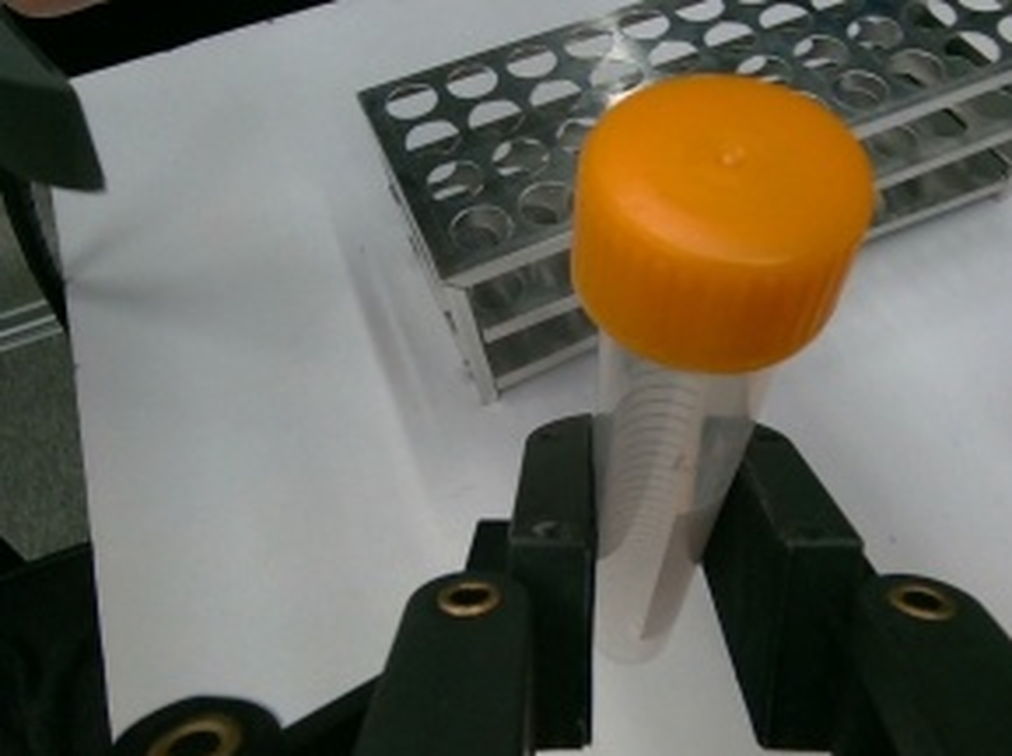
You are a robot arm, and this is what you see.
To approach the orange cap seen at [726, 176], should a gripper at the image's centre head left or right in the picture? right
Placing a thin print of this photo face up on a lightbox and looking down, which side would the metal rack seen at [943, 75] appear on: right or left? right
